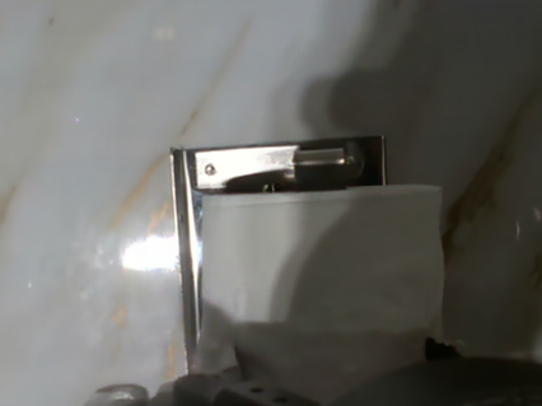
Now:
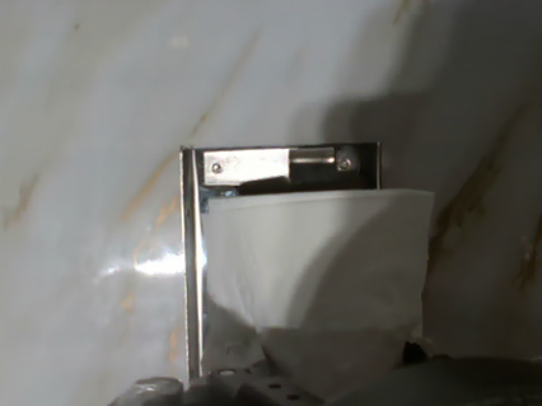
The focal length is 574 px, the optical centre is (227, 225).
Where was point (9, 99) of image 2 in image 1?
out of view
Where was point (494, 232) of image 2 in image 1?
[506, 227]
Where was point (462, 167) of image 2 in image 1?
[471, 159]
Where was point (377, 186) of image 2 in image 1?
[382, 182]
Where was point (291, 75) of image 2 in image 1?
[286, 66]
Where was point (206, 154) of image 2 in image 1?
[198, 155]
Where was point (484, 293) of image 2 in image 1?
[497, 292]
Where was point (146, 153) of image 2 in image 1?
[133, 156]
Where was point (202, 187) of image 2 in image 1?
[195, 191]
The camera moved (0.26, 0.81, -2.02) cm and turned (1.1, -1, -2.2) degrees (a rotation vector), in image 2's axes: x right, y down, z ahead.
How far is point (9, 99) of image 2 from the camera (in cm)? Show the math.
Same point in image 1: out of view, so can't triangulate
Depth by eye ≈ 30.4 cm
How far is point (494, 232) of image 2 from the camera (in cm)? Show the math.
Same point in image 1: (506, 227)
Lens distortion: small
With the camera's turn undone = (506, 227) rotated by (-1.1, 1, 2.2) degrees = (518, 249)
Shift in x = 518 - 494 = 24 px
Pixels from centre = 518 - 227 = 291 px
Depth = (focal length * move right - pixels from centre * move ahead) / shift = (574 * 0.26 - 291 * (-2.02)) / 24 = (149.24 - (-587.82)) / 24 = 737.06 / 24 = 30.7 cm
